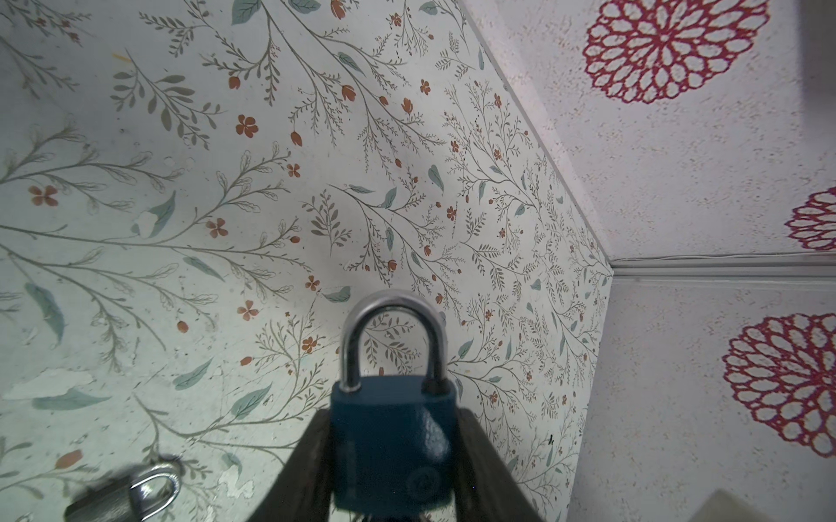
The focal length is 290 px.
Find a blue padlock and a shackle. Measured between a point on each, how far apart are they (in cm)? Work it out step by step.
Blue padlock: pixel (393, 414), depth ≈ 8.0 cm
Shackle: pixel (387, 299), depth ≈ 8.3 cm
Gap across the image ≈ 2.9 cm
Depth gap = 8.3 - 8.0 = 0.3 cm
Distance = sqrt(gap across the image^2 + depth gap^2) = sqrt(2.9^2 + 0.3^2) = 2.9 cm
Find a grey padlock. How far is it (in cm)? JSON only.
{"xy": [117, 503], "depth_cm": 17.3}
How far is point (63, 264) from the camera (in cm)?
17.2
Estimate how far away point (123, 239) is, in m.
0.19
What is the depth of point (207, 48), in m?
0.22
